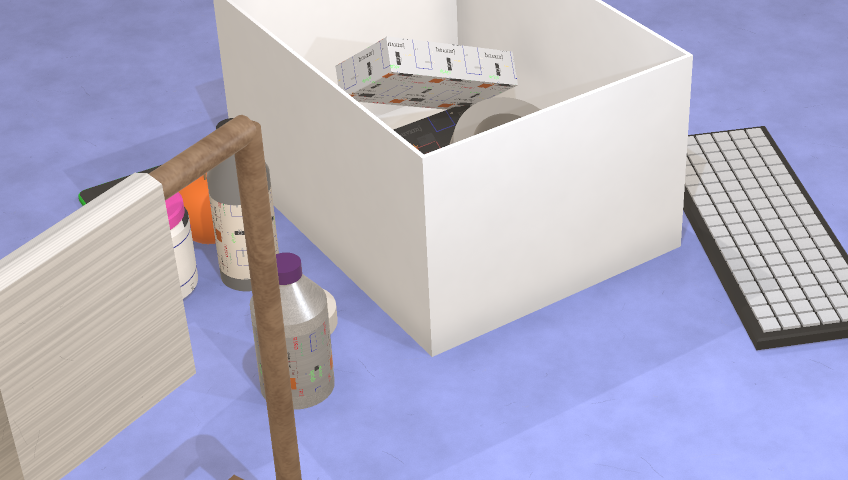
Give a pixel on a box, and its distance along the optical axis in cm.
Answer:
(426, 74), 163.2 cm

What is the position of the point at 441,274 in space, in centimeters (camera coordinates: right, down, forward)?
(1.6, 3.1, 145.4)

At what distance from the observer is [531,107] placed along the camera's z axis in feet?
5.420

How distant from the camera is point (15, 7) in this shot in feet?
6.954

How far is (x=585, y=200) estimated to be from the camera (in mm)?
1514

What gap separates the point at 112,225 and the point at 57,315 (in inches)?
2.56

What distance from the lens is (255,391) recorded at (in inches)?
57.91

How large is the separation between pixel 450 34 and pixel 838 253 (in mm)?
528

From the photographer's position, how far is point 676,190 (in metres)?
1.581

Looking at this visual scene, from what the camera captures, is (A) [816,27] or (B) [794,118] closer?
(B) [794,118]

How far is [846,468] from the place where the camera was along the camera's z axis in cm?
135.9

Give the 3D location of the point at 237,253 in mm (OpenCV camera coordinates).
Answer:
(-182, 13, 1568)

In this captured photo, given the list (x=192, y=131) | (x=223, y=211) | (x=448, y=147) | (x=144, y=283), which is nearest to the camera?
(x=144, y=283)

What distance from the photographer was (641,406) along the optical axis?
4.702ft

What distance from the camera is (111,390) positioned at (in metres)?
1.049

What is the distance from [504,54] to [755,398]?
48.4 centimetres

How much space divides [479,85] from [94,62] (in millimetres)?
556

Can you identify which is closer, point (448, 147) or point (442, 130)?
point (448, 147)
